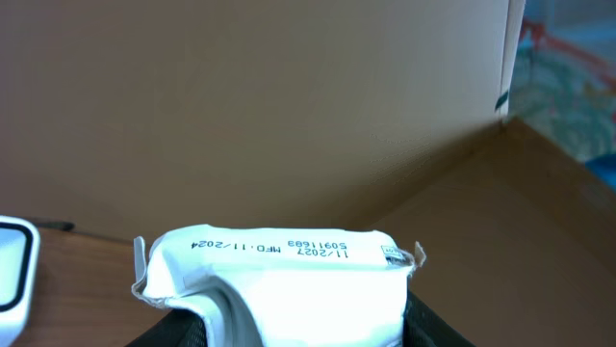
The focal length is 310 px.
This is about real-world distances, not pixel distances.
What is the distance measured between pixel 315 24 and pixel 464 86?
37.3cm

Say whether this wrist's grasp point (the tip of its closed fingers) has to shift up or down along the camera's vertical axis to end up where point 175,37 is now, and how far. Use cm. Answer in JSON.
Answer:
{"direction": "up", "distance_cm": 17.2}

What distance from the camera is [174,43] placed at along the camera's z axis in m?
0.319

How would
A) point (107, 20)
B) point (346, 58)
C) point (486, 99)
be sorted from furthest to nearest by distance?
point (486, 99) > point (346, 58) > point (107, 20)

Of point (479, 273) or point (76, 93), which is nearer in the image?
point (76, 93)

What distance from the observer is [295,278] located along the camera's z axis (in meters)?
0.072

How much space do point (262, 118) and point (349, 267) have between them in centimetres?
38.8

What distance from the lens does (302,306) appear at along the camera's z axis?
0.232 feet

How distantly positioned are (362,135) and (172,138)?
33.2cm

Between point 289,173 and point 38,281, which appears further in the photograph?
point 289,173

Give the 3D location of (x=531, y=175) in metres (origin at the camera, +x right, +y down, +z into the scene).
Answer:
(0.580, 0.009, 0.792)

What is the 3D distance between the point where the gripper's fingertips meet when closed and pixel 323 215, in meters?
0.653

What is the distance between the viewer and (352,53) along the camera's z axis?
1.417 ft

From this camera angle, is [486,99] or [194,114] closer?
[194,114]

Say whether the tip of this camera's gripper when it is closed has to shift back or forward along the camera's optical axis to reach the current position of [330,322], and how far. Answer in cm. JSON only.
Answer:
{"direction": "back", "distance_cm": 2.4}

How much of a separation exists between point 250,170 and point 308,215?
240 mm

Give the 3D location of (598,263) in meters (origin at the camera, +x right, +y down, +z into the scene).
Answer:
(0.642, 0.200, 0.678)

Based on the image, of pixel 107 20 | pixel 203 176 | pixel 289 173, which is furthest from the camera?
pixel 289 173

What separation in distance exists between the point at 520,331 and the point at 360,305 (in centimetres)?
83.8

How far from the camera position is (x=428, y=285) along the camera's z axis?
80.0 centimetres

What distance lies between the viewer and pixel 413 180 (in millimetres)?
807

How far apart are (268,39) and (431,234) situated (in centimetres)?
69.8

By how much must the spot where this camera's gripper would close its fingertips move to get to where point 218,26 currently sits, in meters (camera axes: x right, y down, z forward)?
(-0.090, -0.187, 0.230)

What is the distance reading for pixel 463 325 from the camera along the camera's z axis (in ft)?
2.414

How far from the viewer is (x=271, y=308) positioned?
0.070m

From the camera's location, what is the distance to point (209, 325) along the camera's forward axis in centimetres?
7.1

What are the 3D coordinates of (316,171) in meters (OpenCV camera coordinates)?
(0.021, -0.002, 0.599)
